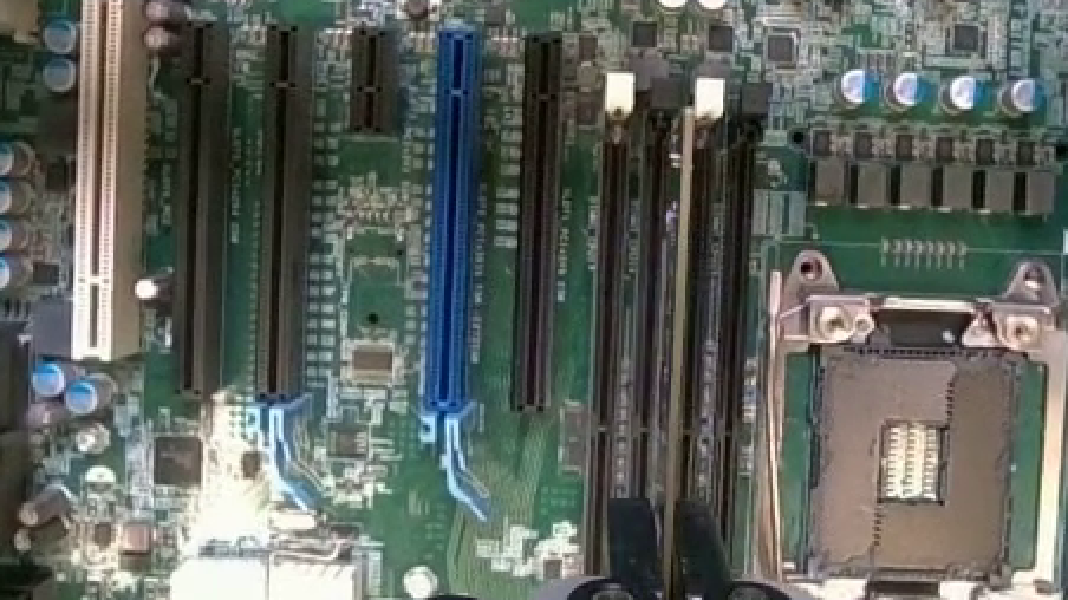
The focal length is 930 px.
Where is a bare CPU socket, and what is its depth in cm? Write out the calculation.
Pixel: (917, 461)
Opposite edges: (905, 578), (921, 352)
Apparent span = √((921 − 905)² + (578 − 352)²) = 227 px
Real span ≈ 5.7 cm
Depth = focal length × real span ÷ apparent span = 930 × 5.7 ÷ 227 = 23.4 cm
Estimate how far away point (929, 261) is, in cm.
23.1
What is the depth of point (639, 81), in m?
0.228
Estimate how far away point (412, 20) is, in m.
0.228
